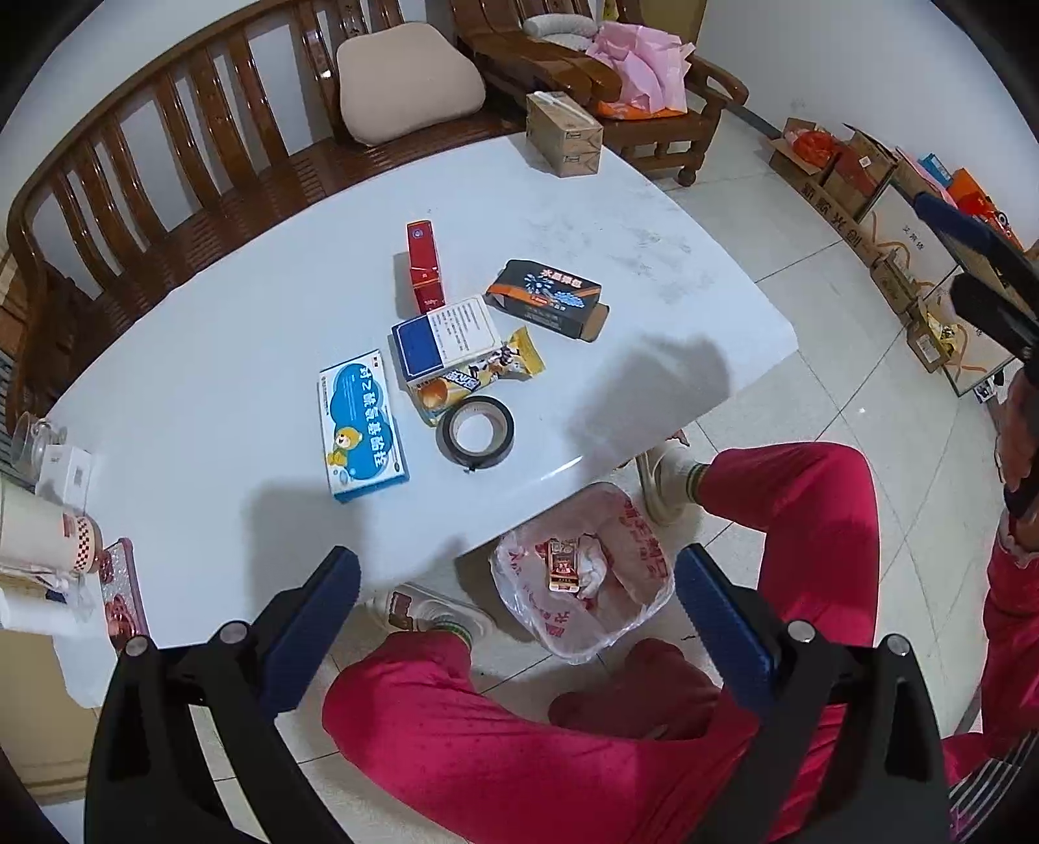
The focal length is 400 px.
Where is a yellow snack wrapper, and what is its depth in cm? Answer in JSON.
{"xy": [513, 358], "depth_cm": 30.1}
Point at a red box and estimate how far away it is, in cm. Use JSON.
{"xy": [427, 288], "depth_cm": 30.0}
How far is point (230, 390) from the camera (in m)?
0.324
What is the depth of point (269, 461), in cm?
30.1
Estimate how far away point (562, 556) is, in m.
0.738
